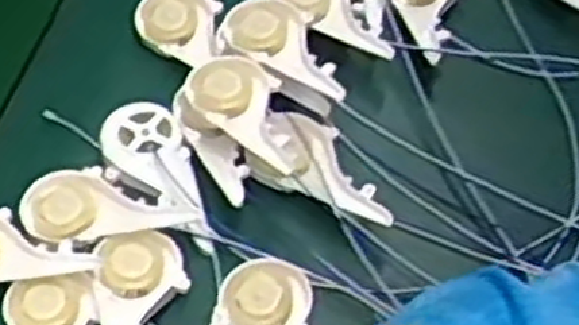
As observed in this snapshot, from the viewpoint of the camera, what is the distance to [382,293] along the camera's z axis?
0.518 meters

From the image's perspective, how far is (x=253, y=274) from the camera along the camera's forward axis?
1.659 feet

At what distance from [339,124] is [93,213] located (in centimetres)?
14.0

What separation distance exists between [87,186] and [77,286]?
2.24 inches

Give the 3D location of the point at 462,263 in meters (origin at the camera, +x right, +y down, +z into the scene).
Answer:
(0.086, 0.051, 0.533)

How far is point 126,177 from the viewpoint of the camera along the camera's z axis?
1.797ft

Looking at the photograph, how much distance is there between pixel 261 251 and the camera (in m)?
0.528

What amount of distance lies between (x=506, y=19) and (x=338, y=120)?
0.398ft

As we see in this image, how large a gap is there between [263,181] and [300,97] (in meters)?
0.051

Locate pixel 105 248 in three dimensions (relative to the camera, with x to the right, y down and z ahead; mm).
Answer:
(-90, 42, 511)

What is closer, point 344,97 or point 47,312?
point 47,312

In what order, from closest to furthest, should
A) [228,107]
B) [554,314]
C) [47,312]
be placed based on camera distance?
[554,314], [47,312], [228,107]

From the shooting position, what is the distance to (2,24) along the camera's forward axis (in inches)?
25.40

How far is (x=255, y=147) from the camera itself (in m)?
0.533

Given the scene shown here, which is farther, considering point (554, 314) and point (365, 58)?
point (365, 58)

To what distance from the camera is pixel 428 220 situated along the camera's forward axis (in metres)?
0.547

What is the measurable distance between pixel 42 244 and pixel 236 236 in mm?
96

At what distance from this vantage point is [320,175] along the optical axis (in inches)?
21.39

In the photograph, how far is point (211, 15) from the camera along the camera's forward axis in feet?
2.026

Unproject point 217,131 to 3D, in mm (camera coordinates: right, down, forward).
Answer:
(-38, -16, 553)

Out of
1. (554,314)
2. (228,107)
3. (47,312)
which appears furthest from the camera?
(228,107)

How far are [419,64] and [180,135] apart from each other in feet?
0.461

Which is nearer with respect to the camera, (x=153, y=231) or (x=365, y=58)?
(x=153, y=231)
